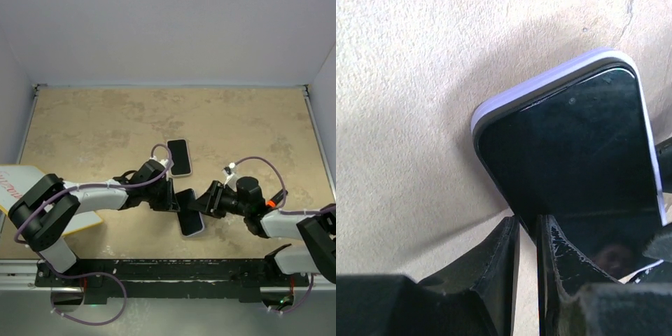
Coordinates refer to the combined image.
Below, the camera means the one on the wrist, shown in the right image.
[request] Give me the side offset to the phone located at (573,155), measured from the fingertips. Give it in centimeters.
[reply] Right 2.0cm
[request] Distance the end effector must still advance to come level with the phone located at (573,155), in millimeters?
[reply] ~13mm
